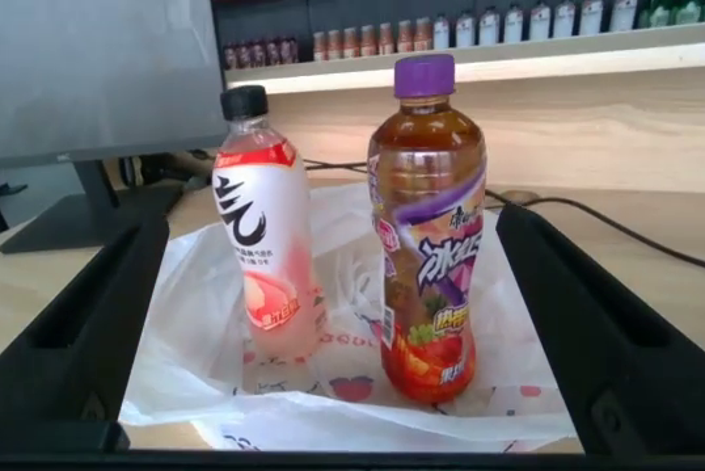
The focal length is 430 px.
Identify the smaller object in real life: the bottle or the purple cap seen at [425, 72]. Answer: the purple cap
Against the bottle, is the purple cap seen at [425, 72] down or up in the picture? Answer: up
